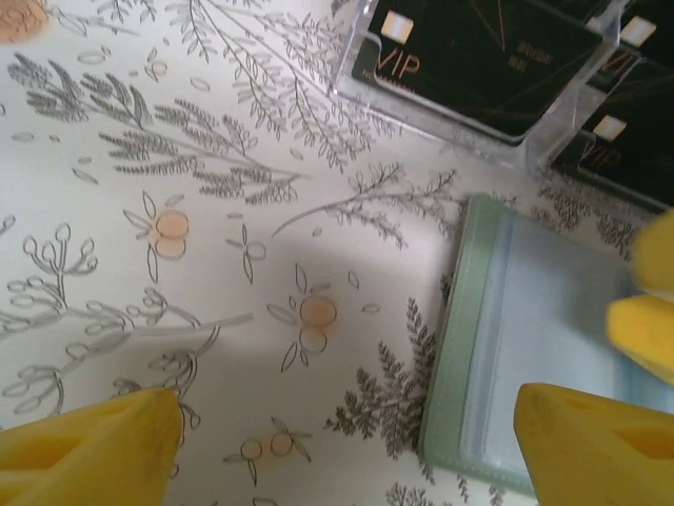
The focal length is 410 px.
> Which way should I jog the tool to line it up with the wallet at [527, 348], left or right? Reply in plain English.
Right, judging by the image.
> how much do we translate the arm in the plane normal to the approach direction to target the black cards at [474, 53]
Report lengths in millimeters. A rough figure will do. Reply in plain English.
Correction is 52 mm to the right and 73 mm up.
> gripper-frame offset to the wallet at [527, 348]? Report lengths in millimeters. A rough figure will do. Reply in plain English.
Using the gripper's own axes, the move from the fingertips to the wallet at [527, 348] is 71 mm to the right, 31 mm down and 58 mm forward.
